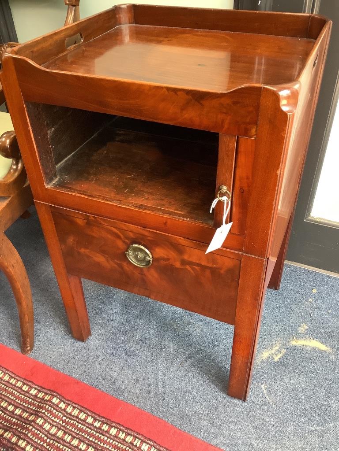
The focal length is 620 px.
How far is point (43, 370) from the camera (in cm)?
144.1
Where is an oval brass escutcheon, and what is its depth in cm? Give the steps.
Pixel: (139, 256)
Edges: (128, 248), (151, 264)
Apparent size = √((151 − 128)² + (264 − 248)²) = 28 px
True size ≈ 5.5 cm
Distance = focal length × true size ÷ apparent size = 620 × 5.5 ÷ 28 = 121.8 cm
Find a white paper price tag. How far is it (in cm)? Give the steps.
Pixel: (223, 227)
Edges: (215, 249), (225, 195)
Apparent size = √((225 − 215)² + (249 − 195)²) = 55 px
True size ≈ 9.5 cm
Distance = focal length × true size ÷ apparent size = 620 × 9.5 ÷ 55 = 107.1 cm
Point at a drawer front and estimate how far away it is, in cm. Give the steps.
Pixel: (164, 272)
Edges: (57, 231), (236, 293)
Apparent size = √((236 − 57)² + (293 − 231)²) = 189 px
True size ≈ 37.1 cm
Distance = focal length × true size ÷ apparent size = 620 × 37.1 ÷ 189 = 121.7 cm
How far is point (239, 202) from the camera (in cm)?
104.7
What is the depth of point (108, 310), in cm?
159.1
